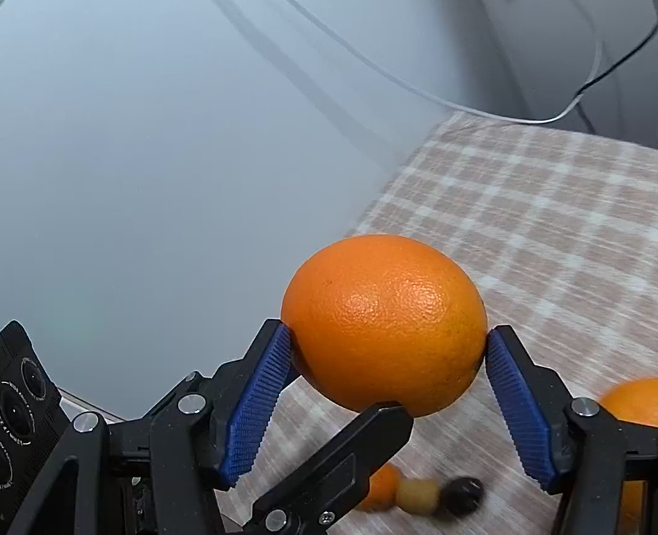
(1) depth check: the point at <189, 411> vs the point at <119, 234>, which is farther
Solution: The point at <119, 234>
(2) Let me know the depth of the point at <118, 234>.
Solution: About 271 mm
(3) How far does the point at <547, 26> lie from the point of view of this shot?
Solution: About 317 mm
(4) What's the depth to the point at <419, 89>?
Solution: About 371 mm
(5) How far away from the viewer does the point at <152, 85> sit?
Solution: About 244 mm
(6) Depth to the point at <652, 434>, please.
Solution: About 57 mm
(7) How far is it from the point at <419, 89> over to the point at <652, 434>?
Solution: About 391 mm
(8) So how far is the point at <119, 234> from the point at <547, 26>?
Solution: About 482 mm
